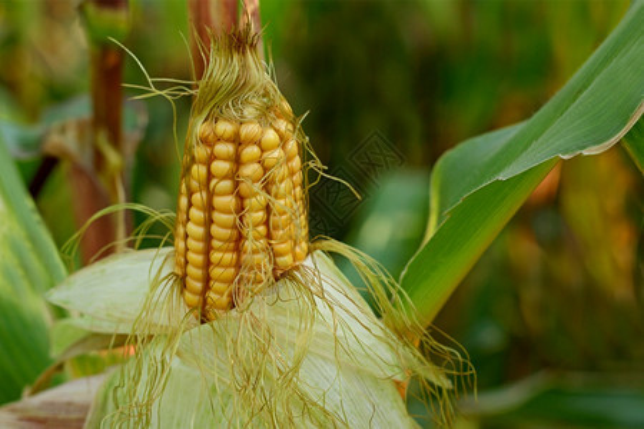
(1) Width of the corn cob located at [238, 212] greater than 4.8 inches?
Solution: no
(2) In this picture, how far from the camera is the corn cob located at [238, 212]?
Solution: The camera is 14.9 inches from the corn cob located at [238, 212].
